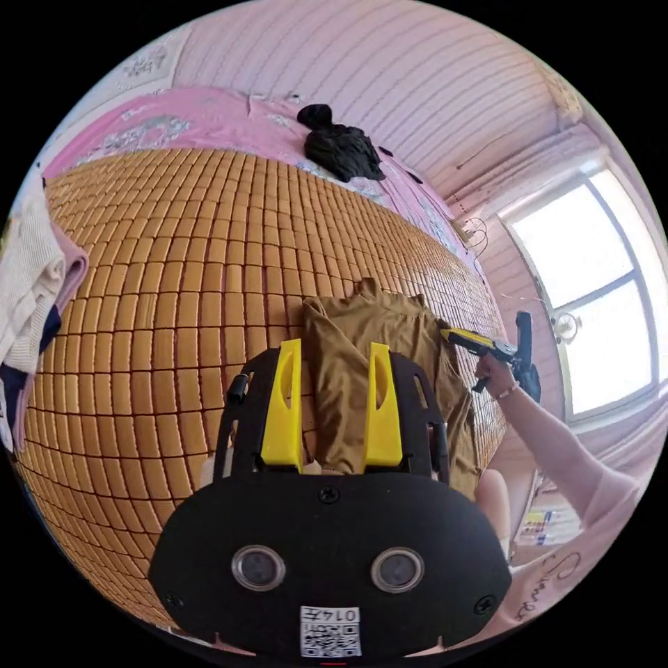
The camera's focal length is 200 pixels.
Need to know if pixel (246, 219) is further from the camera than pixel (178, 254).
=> Yes
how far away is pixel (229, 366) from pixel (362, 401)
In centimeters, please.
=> 15.8
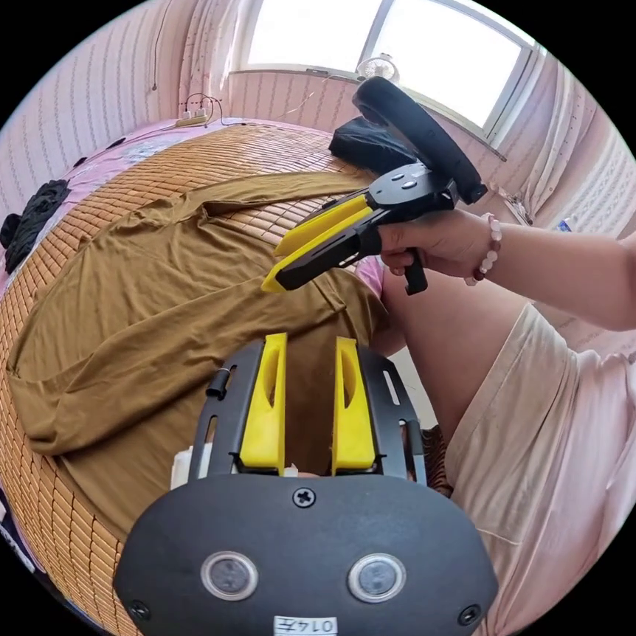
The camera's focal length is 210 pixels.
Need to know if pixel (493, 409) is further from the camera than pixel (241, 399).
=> Yes
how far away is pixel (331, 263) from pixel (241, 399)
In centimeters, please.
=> 10.1
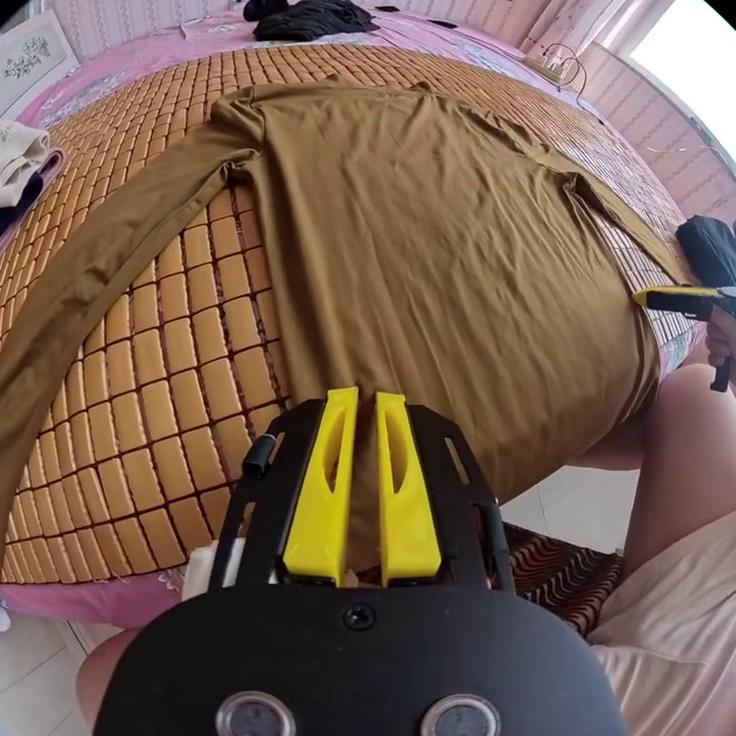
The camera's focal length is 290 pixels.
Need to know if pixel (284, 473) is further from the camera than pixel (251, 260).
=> No
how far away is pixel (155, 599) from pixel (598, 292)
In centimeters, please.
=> 48.0
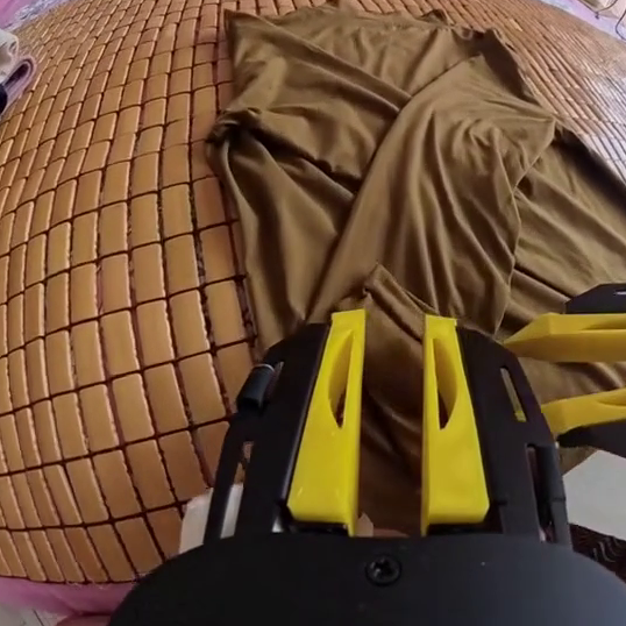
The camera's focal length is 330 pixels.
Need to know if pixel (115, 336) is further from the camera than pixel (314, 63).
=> No
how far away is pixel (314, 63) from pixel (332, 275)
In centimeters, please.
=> 21.4
